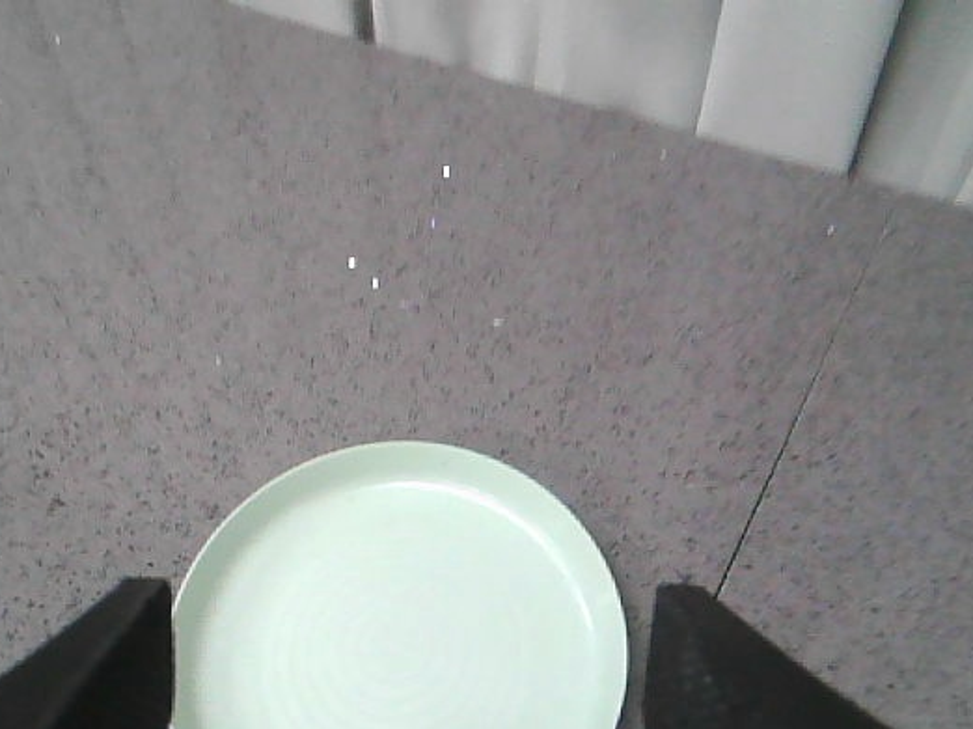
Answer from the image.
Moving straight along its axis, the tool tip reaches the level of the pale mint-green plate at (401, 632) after 239 millimetres.
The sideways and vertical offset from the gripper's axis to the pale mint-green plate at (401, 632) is 4 millimetres to the left and 162 millimetres down.
